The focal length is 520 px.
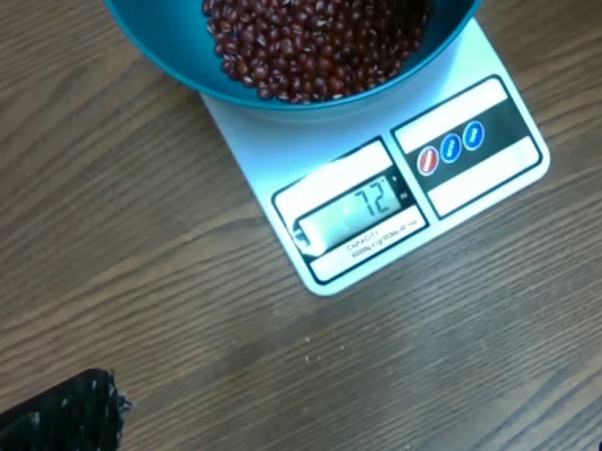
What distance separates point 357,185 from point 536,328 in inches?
5.01

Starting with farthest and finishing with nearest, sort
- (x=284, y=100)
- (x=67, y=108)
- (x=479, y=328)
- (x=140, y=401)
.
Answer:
(x=67, y=108) > (x=140, y=401) > (x=479, y=328) > (x=284, y=100)

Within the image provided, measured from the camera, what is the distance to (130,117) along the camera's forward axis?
31.5 centimetres

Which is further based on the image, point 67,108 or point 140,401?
point 67,108

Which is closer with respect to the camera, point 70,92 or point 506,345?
point 506,345

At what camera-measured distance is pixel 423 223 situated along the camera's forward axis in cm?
27.1

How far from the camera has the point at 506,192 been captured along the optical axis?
0.879 feet

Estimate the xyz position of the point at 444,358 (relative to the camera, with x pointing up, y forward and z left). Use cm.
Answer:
(-7.4, 27.7, -7.9)

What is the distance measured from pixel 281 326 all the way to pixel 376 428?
0.076 m

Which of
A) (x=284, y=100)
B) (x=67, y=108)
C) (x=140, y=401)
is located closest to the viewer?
(x=284, y=100)

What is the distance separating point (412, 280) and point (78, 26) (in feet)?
0.819

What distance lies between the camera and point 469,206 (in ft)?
0.884

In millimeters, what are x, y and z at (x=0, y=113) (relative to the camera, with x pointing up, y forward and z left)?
(66, 325, 174)

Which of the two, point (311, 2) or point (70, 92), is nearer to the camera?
point (311, 2)

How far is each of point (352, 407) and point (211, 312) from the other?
0.308 feet

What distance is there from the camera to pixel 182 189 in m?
0.306

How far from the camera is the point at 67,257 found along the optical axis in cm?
31.1

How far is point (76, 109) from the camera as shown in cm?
32.0

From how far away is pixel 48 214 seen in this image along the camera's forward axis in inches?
12.40

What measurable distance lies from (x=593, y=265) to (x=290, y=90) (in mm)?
192

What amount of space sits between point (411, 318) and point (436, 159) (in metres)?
0.089

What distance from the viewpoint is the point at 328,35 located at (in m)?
0.255

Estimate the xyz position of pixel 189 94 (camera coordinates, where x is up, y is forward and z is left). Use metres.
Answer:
(0.077, 0.312, 0.064)
